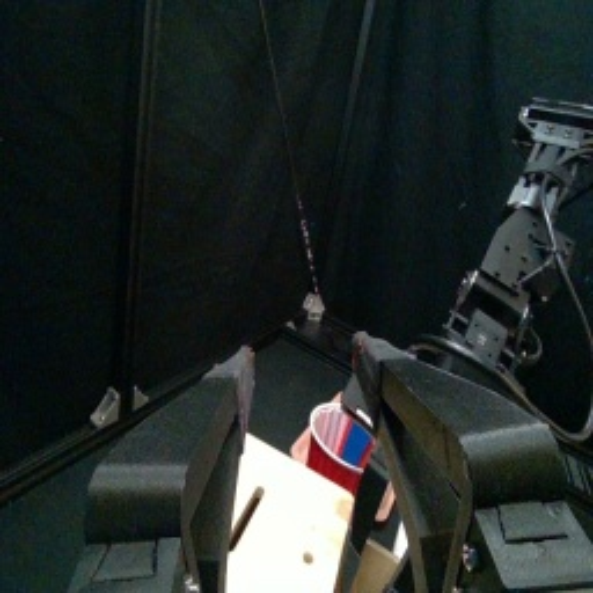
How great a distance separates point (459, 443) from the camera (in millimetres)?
74

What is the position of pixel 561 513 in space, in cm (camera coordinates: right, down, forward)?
(5.2, 3.2, 7.0)

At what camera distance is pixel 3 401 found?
31.5cm

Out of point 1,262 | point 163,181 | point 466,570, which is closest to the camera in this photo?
point 466,570

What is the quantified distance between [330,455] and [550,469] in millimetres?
270

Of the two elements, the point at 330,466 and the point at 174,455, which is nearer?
the point at 174,455

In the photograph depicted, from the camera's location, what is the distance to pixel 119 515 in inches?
2.71

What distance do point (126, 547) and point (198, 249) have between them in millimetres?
427

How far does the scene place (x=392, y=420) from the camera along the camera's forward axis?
12.0 centimetres

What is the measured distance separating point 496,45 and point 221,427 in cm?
76.3

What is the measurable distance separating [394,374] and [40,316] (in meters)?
0.339

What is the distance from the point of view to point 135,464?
7.4 centimetres

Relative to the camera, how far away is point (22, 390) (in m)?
0.326

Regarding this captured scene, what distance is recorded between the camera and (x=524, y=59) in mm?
632

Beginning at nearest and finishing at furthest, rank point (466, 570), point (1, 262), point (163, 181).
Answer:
point (466, 570)
point (1, 262)
point (163, 181)

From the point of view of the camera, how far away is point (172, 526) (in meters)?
0.069

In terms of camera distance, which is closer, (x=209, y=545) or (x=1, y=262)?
(x=209, y=545)

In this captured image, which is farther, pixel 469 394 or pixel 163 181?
pixel 163 181

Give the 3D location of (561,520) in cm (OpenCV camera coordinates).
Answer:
(5.1, 3.2, 6.9)

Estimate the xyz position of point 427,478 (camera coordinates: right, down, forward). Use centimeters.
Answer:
(4.0, 4.1, 10.9)

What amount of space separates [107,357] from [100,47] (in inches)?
9.19

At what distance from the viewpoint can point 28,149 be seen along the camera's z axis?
0.285 metres
